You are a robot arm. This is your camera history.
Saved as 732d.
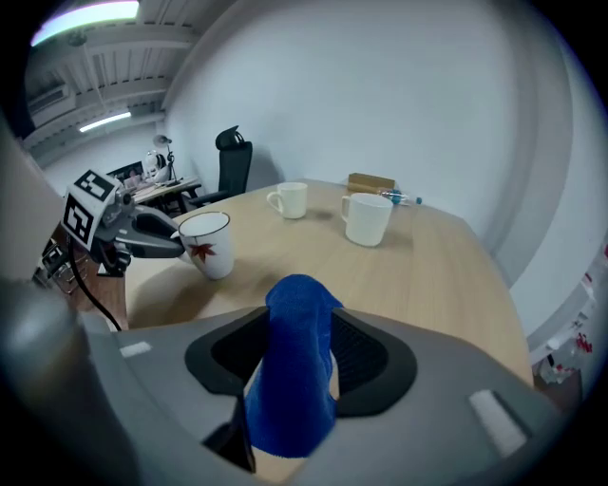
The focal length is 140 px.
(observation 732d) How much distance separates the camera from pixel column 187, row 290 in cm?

19.0 cm

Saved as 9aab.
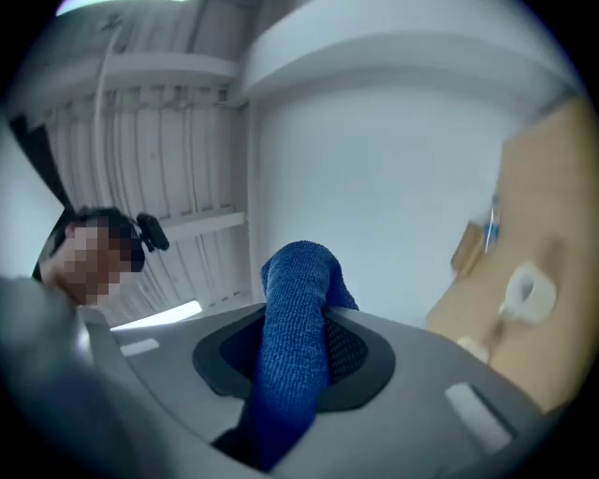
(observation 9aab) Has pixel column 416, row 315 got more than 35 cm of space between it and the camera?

yes

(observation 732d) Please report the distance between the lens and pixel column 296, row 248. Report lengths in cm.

29.0 cm

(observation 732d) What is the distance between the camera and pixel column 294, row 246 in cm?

29.5 cm

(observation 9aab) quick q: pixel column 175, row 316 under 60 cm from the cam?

no

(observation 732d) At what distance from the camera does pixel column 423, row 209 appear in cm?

52.5 cm

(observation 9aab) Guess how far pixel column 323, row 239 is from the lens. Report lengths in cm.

105.6 cm

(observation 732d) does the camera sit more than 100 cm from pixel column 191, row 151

yes

